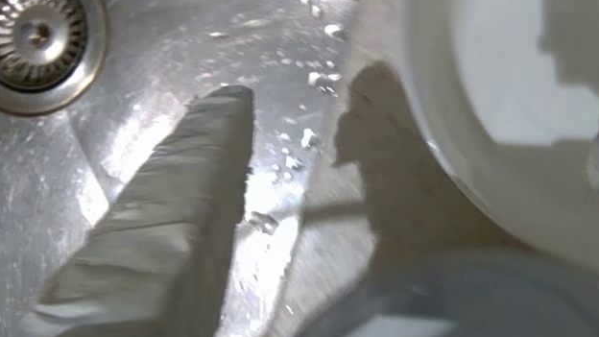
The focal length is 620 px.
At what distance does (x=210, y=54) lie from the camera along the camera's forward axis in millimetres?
432

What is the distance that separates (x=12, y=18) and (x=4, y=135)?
0.084 metres

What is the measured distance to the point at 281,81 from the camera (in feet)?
1.372

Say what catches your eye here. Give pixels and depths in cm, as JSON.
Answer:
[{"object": "drain strainer", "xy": [29, 30], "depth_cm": 46.2}]

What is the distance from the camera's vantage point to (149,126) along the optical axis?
0.441 m

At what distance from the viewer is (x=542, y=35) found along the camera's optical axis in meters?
0.197

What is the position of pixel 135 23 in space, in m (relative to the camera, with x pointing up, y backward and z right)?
(0.102, -0.444, -0.112)

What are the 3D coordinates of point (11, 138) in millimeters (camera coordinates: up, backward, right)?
(22, -464, -203)

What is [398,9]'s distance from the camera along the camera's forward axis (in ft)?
0.655

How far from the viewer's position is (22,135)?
462 mm

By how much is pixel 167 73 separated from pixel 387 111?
267 millimetres

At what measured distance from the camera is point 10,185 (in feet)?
1.518

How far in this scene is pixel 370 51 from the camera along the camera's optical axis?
8.17 inches
